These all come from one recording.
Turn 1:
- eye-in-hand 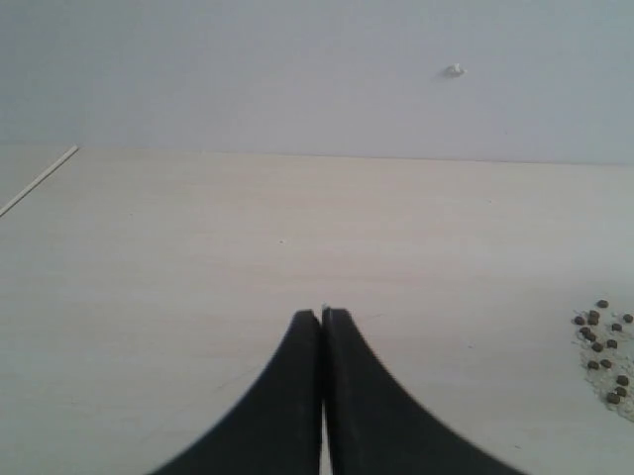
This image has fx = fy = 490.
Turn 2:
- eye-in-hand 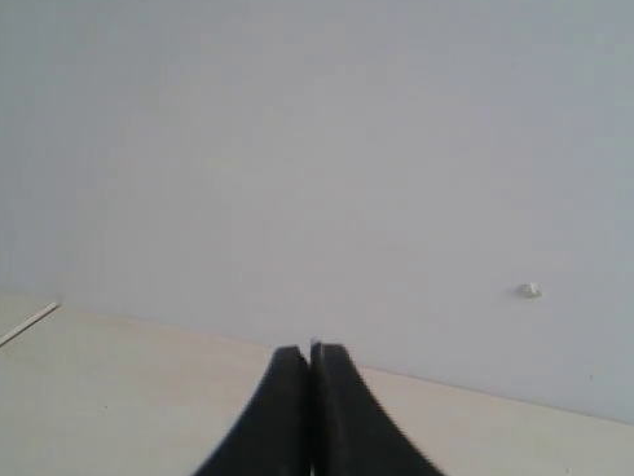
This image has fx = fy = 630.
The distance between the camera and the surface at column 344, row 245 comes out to 69.2 centimeters.
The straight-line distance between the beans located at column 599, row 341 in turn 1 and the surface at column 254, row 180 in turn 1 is 42.4 centimeters.
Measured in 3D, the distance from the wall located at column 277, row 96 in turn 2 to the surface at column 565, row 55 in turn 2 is 27.5 centimeters.
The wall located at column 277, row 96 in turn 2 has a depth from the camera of 64.8 centimeters.
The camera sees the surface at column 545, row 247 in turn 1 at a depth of 51.3 centimeters.
